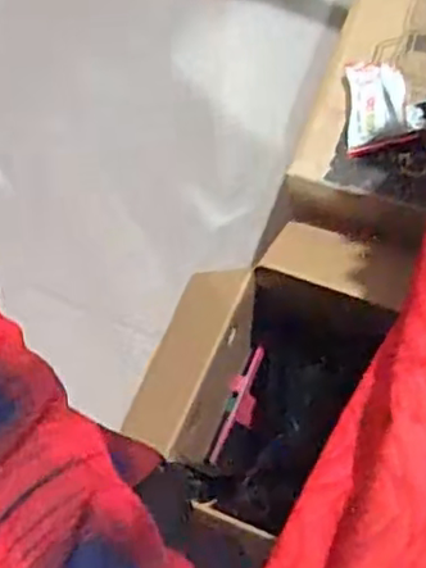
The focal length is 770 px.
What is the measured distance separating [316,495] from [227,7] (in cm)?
102.4

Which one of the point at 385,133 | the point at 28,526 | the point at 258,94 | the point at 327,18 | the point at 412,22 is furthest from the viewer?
the point at 258,94

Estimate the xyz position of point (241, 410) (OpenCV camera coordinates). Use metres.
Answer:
(0.032, 0.139, 0.845)

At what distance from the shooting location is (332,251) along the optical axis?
0.80 meters

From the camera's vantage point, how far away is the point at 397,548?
334 mm

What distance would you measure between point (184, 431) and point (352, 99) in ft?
1.28

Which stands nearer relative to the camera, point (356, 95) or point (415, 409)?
point (415, 409)

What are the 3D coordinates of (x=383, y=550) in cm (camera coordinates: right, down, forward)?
(7.5, 11.7, 33.6)

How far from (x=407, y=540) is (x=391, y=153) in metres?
0.52

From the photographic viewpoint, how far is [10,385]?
278mm

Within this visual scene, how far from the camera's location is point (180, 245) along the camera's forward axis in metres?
1.07

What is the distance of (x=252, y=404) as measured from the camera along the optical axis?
33.49 inches

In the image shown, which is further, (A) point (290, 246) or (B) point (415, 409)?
(A) point (290, 246)

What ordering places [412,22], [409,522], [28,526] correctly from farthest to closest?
[412,22] → [409,522] → [28,526]

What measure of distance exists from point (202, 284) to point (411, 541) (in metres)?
0.51

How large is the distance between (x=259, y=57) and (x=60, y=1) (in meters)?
0.47

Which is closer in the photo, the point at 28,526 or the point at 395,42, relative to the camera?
the point at 28,526

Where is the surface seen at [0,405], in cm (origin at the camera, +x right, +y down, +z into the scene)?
(-7.3, 4.2, 27.0)

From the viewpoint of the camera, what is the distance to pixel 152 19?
4.658ft

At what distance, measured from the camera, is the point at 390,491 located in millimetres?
348

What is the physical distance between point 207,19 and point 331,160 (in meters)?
0.62

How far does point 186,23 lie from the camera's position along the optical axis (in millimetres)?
1355

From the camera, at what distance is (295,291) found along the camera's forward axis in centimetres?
84.2
